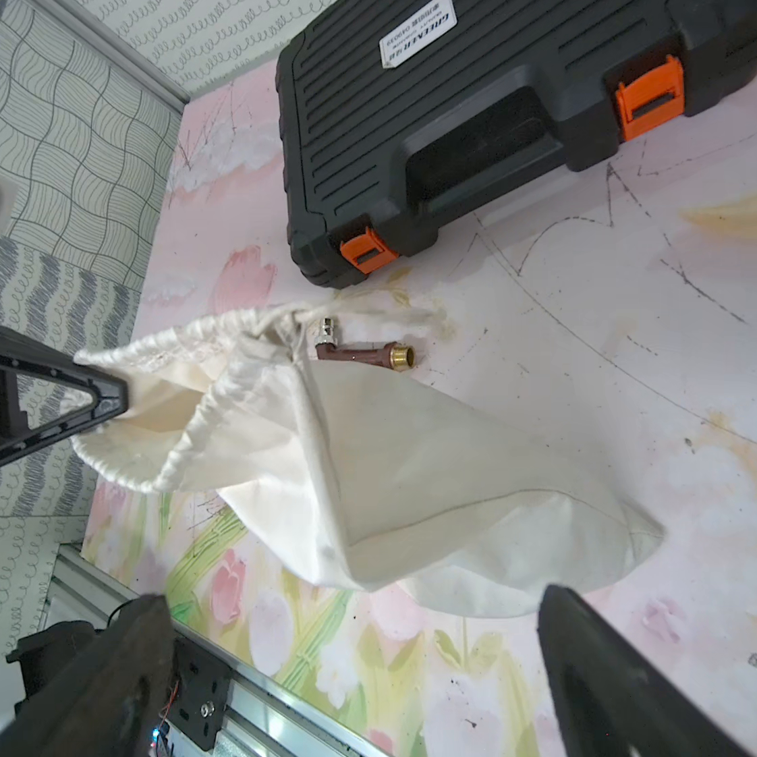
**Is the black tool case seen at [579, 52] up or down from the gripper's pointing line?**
up

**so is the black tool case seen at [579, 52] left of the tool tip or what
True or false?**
false

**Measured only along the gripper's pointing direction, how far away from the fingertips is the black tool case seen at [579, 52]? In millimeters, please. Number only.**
295

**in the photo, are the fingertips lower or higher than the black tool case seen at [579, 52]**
lower

